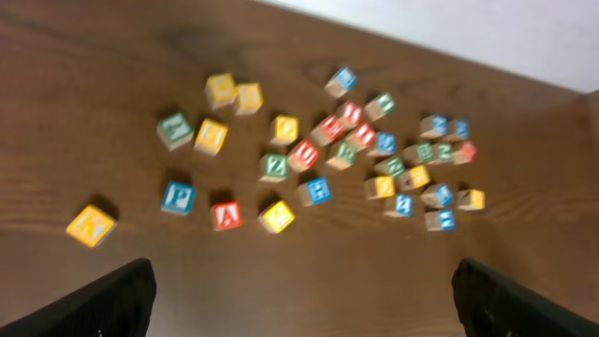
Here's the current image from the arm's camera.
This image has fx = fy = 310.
Camera-to-blue block at 319,190 range?
=> Relative to the camera, the blue block at 319,190 sits at a depth of 415 mm.
I'm curious how wide the yellow block at 279,216 is.
=> The physical width of the yellow block at 279,216 comes out to 33 mm.
camera to the yellow block at 279,216 distance pls
=> The camera's distance to the yellow block at 279,216 comes out to 384 mm.
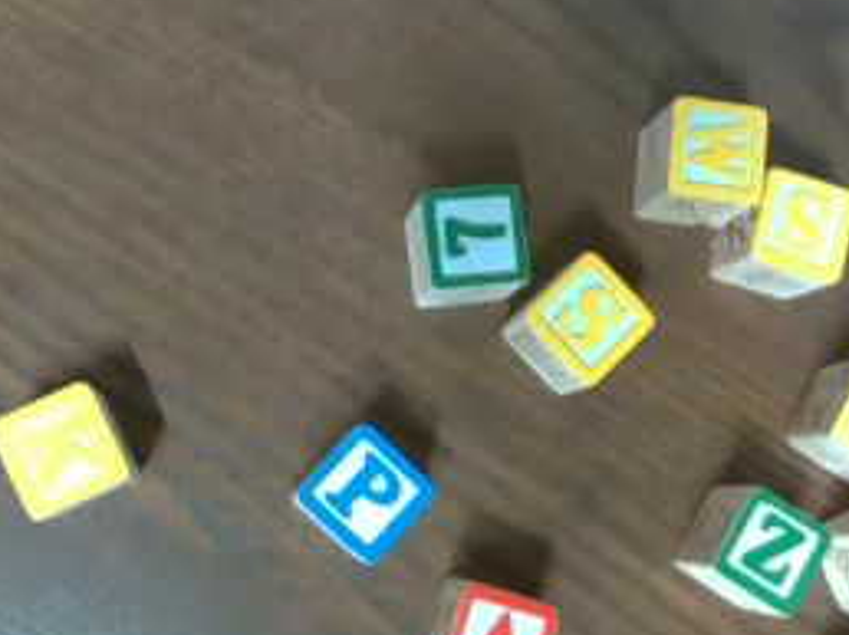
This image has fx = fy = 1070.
Camera-to-yellow block at 57,439 range?
=> Relative to the camera, the yellow block at 57,439 sits at a depth of 300 mm.
I'm curious how wide the blue block at 363,495 is.
=> The physical width of the blue block at 363,495 comes out to 30 mm.
camera to the blue block at 363,495 distance pls
=> The camera's distance to the blue block at 363,495 comes out to 308 mm.
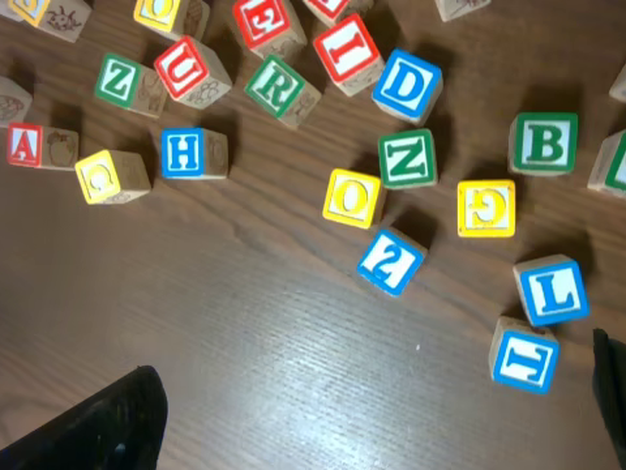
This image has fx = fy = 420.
Camera-to-yellow block at 485,196 range?
=> Relative to the camera, the yellow block at 485,196 sits at a depth of 226 mm.
camera to the blue block at 391,260 distance pls
=> The camera's distance to the blue block at 391,260 comes out to 241 mm.
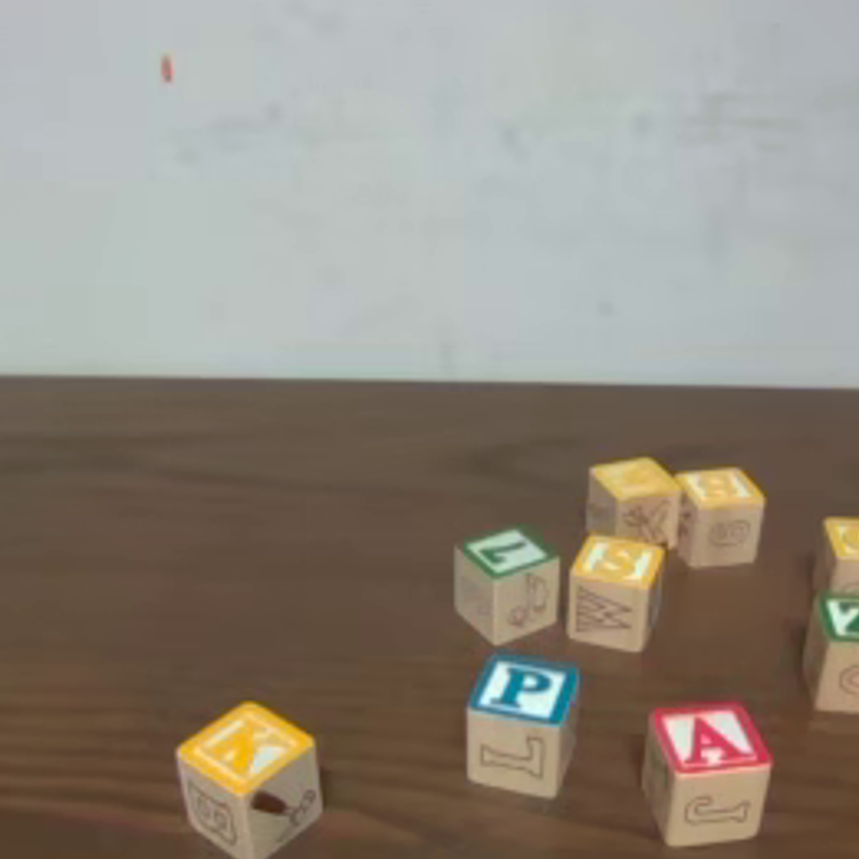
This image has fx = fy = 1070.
Camera-to-block at 248,758 range?
=> Relative to the camera, the block at 248,758 sits at a depth of 310 mm.
